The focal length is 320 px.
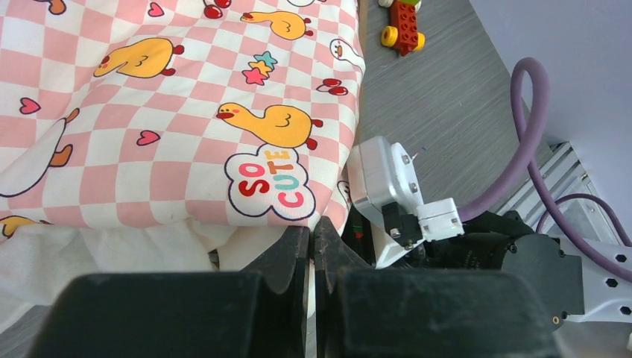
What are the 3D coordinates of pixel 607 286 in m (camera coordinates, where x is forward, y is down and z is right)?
(0.210, 0.069, 0.192)

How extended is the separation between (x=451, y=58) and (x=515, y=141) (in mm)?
184

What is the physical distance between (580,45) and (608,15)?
50 mm

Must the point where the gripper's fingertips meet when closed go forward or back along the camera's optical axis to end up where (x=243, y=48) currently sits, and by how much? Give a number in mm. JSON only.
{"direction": "forward", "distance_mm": 26}

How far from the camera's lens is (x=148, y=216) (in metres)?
0.134

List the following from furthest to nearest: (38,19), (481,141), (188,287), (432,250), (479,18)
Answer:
(479,18)
(481,141)
(432,250)
(38,19)
(188,287)

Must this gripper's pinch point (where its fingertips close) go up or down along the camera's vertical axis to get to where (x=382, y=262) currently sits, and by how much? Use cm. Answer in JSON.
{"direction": "down", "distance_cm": 3.2}

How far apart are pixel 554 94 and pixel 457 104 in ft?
0.691

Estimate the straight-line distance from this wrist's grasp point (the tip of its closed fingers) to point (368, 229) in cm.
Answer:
7.2

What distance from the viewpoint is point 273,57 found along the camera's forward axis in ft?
0.577

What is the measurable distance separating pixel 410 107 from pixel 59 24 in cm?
42.5

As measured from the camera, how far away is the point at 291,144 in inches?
5.50

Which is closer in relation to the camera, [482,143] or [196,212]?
[196,212]

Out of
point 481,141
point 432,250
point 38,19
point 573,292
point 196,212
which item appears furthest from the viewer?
point 481,141

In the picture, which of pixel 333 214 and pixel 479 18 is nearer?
pixel 333 214

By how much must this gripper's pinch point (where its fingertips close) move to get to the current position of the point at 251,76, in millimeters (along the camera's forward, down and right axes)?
(17, -72, -31)

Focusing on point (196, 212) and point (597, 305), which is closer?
point (196, 212)

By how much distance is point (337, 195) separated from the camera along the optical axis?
0.159 m

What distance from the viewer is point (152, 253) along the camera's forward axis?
158 millimetres

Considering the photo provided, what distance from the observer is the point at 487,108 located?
54.4 centimetres

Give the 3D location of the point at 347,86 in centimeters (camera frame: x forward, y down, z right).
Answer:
(17.1, -5.0, 1.7)

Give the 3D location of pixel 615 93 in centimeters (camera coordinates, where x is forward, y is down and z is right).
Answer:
(50.8, -13.9, 47.8)

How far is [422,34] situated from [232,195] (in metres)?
0.462

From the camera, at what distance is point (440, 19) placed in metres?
0.535

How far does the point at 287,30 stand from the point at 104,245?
151 mm

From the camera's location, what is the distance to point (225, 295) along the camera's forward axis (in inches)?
1.29

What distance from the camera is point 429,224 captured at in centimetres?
15.6
